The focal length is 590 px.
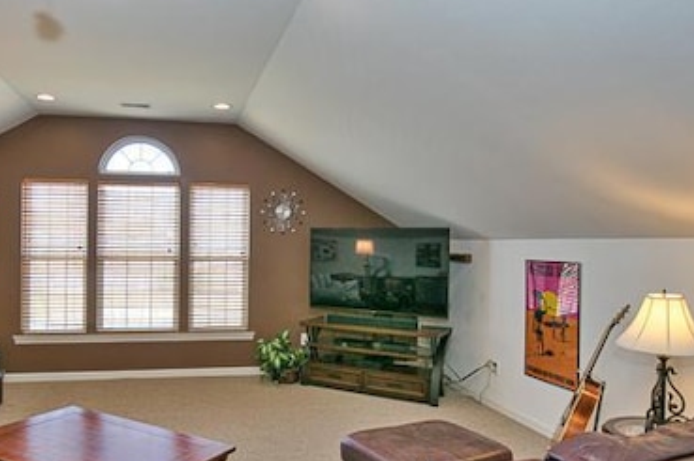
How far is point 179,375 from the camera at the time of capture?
20.3 feet

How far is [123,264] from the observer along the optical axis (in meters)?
6.10

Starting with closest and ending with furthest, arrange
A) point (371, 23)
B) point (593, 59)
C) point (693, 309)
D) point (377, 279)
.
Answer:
point (593, 59), point (371, 23), point (693, 309), point (377, 279)

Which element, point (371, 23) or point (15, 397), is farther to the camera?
point (15, 397)

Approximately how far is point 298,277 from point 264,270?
15.6 inches

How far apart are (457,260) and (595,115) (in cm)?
345

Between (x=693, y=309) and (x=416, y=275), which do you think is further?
(x=416, y=275)

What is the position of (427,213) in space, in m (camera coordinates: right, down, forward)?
(0.75, -0.16, 5.76)

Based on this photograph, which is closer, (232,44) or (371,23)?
(371,23)

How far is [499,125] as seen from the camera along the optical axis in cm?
337

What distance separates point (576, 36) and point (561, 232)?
2424 millimetres

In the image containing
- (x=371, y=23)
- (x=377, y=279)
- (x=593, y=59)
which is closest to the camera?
(x=593, y=59)

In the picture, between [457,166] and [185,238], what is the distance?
3310mm

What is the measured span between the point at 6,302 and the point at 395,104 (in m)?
4.59

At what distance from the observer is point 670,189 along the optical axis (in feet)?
10.5

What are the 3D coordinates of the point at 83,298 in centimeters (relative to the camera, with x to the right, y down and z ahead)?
(-283, 73, 598)

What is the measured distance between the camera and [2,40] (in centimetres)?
357

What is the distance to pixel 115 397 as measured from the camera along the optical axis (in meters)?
5.30

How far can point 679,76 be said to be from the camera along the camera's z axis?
92.5 inches

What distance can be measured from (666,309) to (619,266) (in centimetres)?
105

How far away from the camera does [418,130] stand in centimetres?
399

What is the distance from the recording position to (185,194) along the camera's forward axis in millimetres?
6292

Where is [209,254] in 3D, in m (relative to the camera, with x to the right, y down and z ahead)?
(-1.54, 0.28, 6.37)
